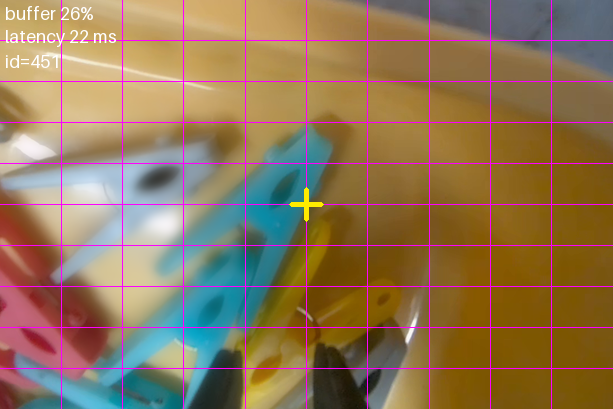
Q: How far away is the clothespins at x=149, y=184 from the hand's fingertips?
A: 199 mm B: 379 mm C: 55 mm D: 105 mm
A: C
